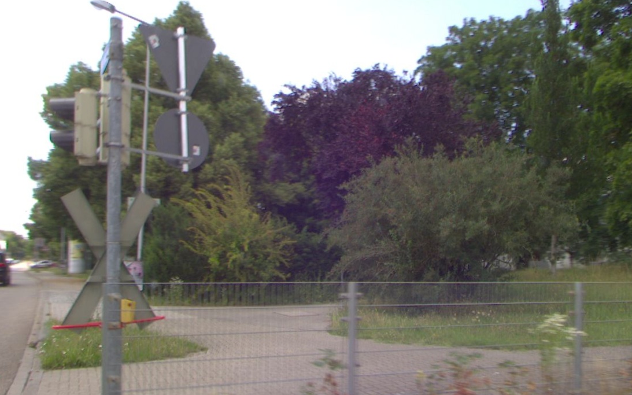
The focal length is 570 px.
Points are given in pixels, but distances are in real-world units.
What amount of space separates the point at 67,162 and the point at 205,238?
17.7 m

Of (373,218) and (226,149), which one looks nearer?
(373,218)

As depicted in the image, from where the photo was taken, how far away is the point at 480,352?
9.14 m

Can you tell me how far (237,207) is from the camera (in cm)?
1861

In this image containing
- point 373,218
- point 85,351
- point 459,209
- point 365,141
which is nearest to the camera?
point 85,351

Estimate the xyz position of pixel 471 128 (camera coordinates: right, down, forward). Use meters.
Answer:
(6.11, -2.58, 22.44)

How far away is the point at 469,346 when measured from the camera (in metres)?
9.58

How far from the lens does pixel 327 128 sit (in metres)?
23.3

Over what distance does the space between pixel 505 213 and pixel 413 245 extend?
2207 mm

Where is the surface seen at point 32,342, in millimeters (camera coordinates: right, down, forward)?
(-4992, 2455, 9956)

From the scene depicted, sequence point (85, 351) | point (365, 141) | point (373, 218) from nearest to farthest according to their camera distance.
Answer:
point (85, 351), point (373, 218), point (365, 141)

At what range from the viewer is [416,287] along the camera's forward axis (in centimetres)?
1265

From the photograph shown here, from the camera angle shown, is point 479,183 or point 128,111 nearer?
point 128,111

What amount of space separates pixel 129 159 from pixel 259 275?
1262cm

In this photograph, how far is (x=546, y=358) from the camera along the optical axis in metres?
8.66

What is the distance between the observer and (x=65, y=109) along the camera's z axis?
196 inches

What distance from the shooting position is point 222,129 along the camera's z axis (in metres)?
34.2

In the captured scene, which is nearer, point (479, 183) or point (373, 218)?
point (479, 183)

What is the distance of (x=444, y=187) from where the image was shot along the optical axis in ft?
41.4

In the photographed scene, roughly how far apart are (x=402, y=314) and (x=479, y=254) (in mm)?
2175

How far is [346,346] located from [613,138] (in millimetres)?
20180

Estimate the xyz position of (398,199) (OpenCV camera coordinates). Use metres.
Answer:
(1.96, 0.06, 13.45)

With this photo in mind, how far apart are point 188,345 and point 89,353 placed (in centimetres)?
163
